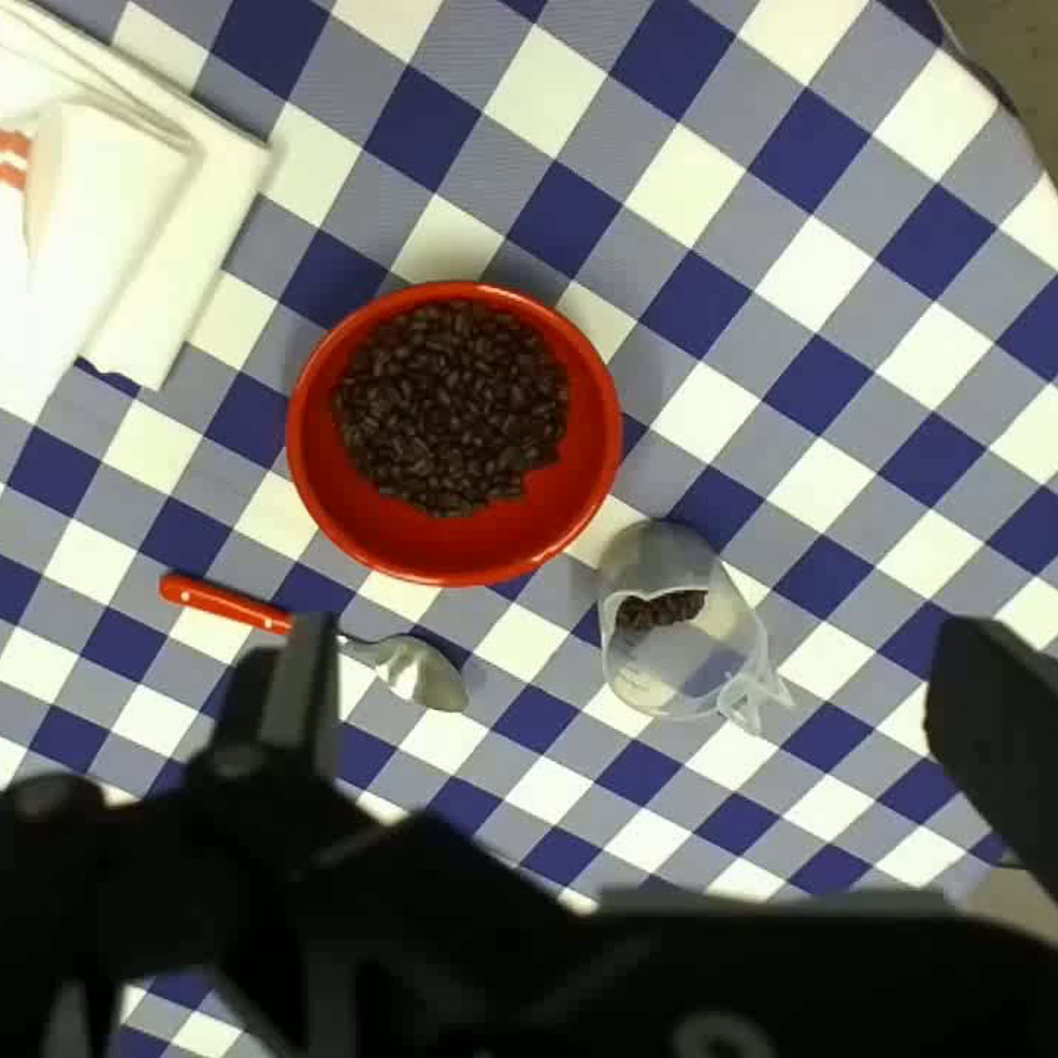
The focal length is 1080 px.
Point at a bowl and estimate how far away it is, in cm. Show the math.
Position in the image: (481, 548)
Opposite edges: (287, 434), (620, 434)
Apparent size = 620 - 287 = 333 px
Physical size ≈ 16.4 cm
Depth = focal length × physical size / apparent size = 1080 × 16.4 / 333 = 53.2 cm
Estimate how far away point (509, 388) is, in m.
0.548
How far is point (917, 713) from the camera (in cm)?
67.5
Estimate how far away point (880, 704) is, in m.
0.671
